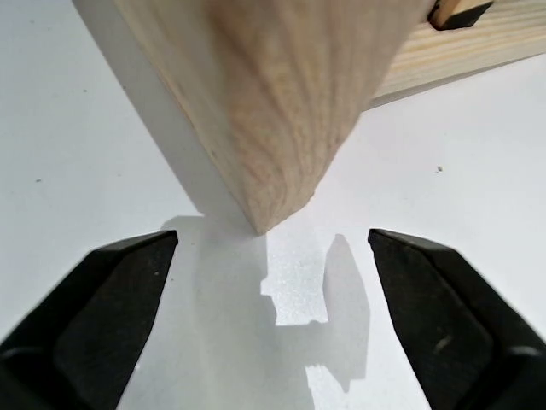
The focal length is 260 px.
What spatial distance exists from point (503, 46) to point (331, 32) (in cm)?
17.5

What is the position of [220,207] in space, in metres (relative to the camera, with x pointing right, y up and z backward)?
(-0.024, 0.006, -0.118)

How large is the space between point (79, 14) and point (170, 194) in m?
0.12

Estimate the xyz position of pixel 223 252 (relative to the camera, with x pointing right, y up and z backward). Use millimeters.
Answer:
(-22, -14, -113)

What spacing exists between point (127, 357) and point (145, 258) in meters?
0.03

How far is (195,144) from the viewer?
126 millimetres

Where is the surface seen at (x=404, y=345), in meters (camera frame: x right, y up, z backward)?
(0.040, -0.038, -0.079)

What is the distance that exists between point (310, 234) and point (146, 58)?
12.2 cm

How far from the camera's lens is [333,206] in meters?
0.12

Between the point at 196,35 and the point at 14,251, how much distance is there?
11.4 cm

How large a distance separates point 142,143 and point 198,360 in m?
0.10

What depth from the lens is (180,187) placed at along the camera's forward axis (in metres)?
0.12

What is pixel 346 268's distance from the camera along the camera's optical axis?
11.5cm

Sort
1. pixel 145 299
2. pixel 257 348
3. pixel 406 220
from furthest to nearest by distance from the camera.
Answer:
pixel 406 220
pixel 257 348
pixel 145 299

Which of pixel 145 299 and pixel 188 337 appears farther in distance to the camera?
pixel 188 337

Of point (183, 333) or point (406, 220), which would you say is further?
point (406, 220)

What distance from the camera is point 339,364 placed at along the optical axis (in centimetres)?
10.3

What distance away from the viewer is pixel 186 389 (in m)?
0.09

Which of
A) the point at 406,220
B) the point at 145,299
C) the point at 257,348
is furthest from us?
the point at 406,220

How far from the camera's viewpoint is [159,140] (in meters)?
0.12

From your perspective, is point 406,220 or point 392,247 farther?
point 406,220

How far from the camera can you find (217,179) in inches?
4.80

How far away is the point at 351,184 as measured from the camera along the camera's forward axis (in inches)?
4.96
